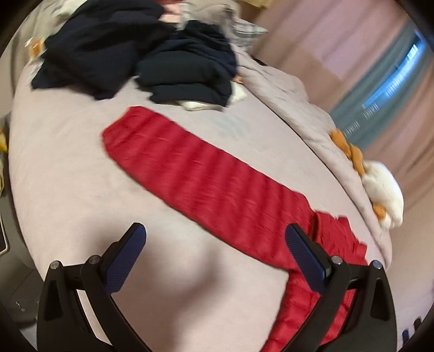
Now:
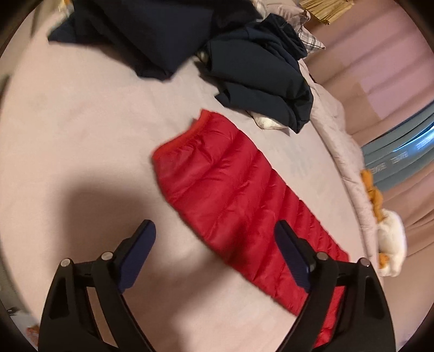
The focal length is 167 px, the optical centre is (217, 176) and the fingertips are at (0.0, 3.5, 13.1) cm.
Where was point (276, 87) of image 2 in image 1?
[192, 77]
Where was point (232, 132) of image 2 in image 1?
[148, 114]
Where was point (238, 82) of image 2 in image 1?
[163, 83]
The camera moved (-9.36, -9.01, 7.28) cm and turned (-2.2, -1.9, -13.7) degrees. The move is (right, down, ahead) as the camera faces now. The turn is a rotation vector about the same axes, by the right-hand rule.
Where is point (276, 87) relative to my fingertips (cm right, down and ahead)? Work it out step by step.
In image 1: (192, 77)
Lens distortion: too large to triangulate
Depth ~ 25.0 cm
Right of the camera ~ 10.5 cm
Down from the camera ~ -15.7 cm
From the fingertips = (right, down, depth) - fingertips = (10.5, -15.7, 25.0) - (0.0, 3.5, 13.1) = (10.5, -19.2, 11.9) cm
Between the fingers? no
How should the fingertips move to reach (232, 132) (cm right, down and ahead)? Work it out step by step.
In image 1: (148, 114)
Lens distortion: too large to triangulate
Depth ~ 17.6 cm
Right of the camera ~ 1.6 cm
Down from the camera ~ -4.8 cm
From the fingertips = (right, down, depth) - fingertips = (1.6, -4.8, 17.6) - (0.0, 3.5, 13.1) = (1.6, -8.3, 4.5) cm
Between the fingers? no
